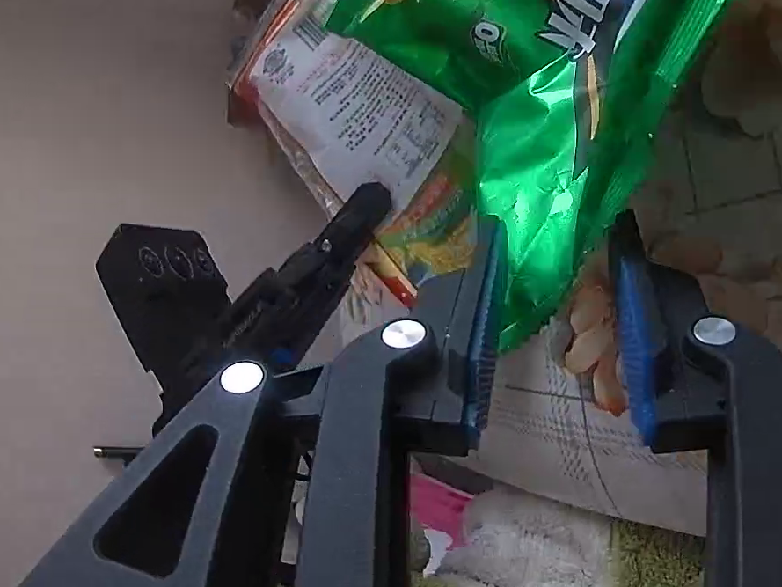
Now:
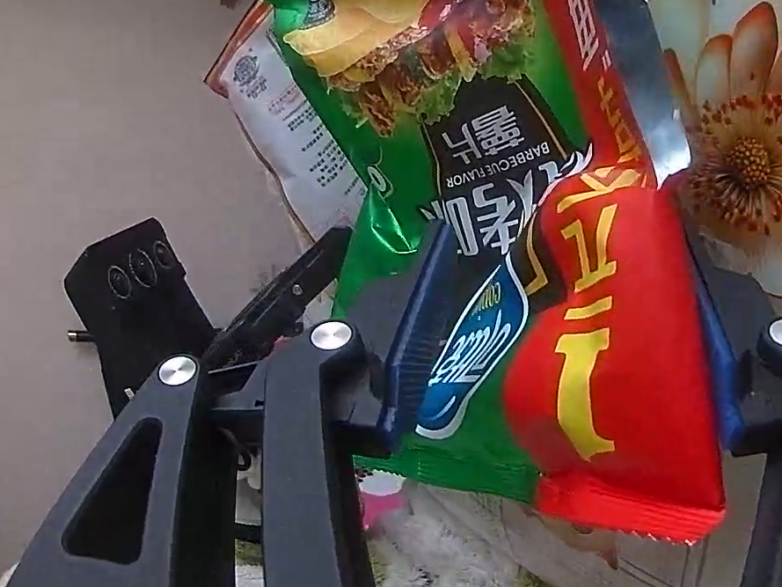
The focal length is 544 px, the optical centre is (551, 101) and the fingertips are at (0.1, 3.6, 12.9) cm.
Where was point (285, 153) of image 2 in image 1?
[314, 127]
